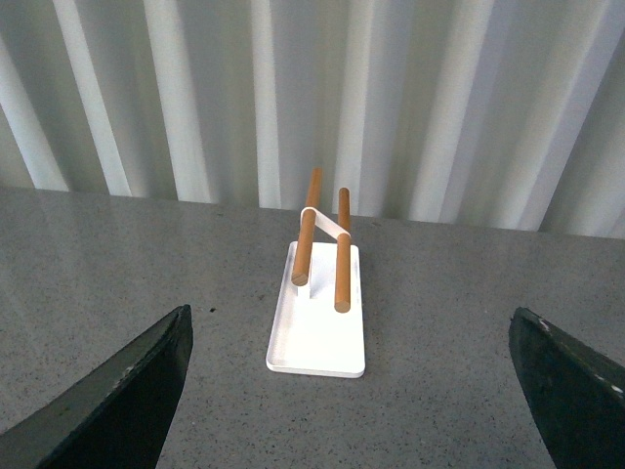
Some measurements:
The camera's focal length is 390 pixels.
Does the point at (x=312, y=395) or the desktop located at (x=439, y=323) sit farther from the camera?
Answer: Looks like the desktop located at (x=439, y=323).
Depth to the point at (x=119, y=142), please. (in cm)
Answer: Looks like 68.1 centimetres.
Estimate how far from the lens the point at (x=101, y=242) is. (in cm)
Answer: Depth: 61.6 centimetres.
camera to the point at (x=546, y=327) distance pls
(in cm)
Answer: It's roughly 8.8 centimetres from the lens.
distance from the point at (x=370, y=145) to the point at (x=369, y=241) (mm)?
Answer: About 159 millimetres apart.
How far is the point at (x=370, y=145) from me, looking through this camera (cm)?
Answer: Maybe 63.8 centimetres.
